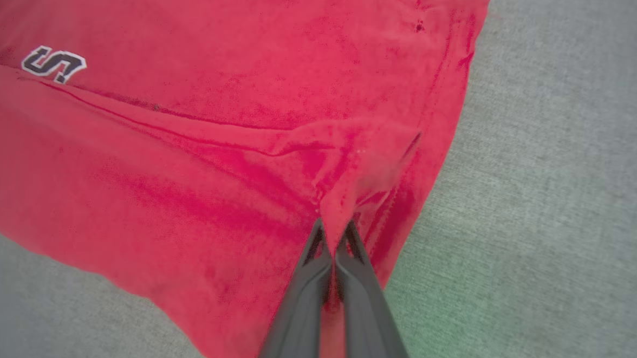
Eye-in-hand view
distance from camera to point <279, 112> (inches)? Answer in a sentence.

From the lens, point <279, 112> is about 5.6in away.

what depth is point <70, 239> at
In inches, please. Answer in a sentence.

Point <70, 239> appears at a camera distance of 5.9in.

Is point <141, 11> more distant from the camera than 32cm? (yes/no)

No.

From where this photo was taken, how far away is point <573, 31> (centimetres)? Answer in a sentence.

From the lens, point <573, 31> is about 14.0cm away.

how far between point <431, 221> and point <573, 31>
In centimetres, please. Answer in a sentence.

In the real scene, point <431, 221> and point <573, 31> are separated by 14.0cm, point to point.

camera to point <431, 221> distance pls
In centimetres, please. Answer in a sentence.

Measured from the camera, point <431, 221> is 12.6cm away.

